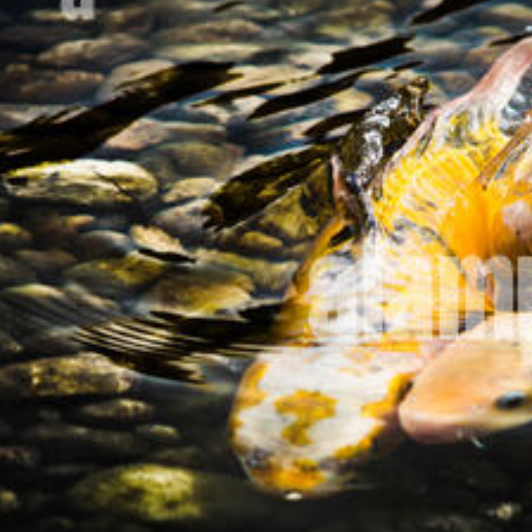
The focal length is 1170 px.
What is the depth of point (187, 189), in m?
3.383
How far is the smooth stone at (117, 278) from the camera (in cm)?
299.2
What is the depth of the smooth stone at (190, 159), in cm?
356.1
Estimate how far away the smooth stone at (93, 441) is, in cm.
240.6
